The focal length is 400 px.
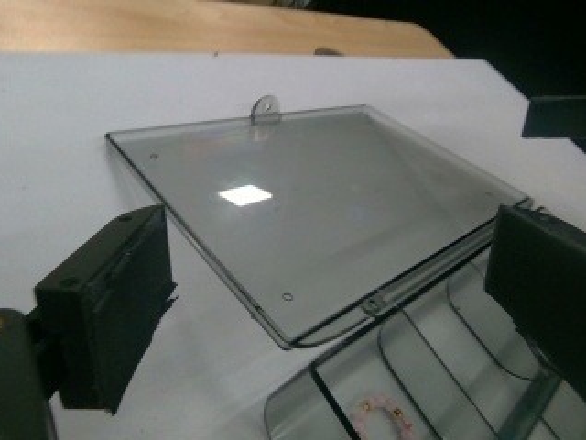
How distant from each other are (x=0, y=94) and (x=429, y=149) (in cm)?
25.4

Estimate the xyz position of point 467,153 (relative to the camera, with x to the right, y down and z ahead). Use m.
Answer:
(0.142, -0.054, 0.323)

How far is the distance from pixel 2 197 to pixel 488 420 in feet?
0.688

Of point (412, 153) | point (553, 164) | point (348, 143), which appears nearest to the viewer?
point (348, 143)

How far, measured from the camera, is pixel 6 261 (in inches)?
4.99

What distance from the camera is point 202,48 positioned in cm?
29.0

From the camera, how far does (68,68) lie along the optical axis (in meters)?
0.191

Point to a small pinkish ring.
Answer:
(381, 417)

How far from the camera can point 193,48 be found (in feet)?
0.934

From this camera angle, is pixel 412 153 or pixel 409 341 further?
pixel 412 153

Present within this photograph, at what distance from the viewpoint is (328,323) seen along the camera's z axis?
0.112 meters

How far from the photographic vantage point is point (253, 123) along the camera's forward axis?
22.5 centimetres

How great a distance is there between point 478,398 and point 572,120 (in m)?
0.168

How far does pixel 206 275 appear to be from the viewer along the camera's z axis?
15.5 cm

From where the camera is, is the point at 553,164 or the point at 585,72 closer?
the point at 553,164

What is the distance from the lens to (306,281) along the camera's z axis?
13.7 centimetres

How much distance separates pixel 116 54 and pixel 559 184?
0.377 metres

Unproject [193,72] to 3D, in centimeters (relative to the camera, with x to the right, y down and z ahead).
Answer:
(-5.8, -8.6, 23.1)
